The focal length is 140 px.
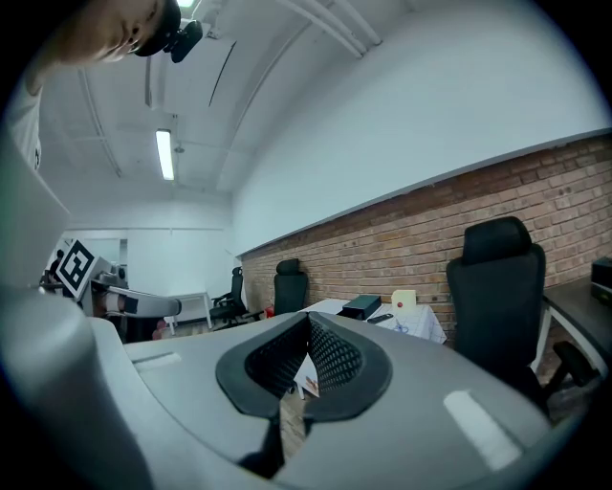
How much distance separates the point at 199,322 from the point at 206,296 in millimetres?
629

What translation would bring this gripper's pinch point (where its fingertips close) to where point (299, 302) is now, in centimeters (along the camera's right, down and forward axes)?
(-5.9, 54.3, 121.9)

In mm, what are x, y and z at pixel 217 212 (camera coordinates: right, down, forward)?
(-2261, -719, 3286)

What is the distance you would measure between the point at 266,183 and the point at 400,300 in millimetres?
1973

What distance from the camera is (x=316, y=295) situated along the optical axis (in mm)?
1360

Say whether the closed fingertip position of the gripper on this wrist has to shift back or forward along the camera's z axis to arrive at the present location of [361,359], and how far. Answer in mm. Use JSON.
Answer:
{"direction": "back", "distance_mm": 57}

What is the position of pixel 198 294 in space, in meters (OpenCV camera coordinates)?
(-2.301, 1.130, 2.542)

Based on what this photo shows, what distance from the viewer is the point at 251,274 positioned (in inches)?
111.27

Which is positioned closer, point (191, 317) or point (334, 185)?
point (334, 185)

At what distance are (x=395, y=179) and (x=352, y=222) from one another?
44.7cm

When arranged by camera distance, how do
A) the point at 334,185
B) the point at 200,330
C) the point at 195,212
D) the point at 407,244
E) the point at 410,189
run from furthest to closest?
the point at 195,212, the point at 200,330, the point at 334,185, the point at 407,244, the point at 410,189

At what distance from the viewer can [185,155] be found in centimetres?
192.0

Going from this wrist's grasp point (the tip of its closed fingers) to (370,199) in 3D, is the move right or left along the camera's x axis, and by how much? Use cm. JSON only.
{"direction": "right", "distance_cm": 39.1}

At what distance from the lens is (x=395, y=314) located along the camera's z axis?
2.190 ft

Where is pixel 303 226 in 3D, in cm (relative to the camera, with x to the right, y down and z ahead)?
(-2.7, -13.4, 128.3)

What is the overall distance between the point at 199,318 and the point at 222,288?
0.855m

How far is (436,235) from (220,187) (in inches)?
159.78

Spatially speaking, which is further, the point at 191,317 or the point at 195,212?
the point at 195,212

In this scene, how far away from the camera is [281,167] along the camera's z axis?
1.573 m

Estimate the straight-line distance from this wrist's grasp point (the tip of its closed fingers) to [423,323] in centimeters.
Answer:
73.4

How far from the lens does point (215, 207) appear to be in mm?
3276

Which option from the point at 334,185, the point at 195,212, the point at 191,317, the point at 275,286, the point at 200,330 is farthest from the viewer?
the point at 195,212

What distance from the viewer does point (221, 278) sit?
3.062m

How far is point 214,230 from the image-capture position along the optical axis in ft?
10.415

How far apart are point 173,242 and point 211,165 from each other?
1.898 m

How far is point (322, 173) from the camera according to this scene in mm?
1096

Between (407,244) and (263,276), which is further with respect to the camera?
(263,276)
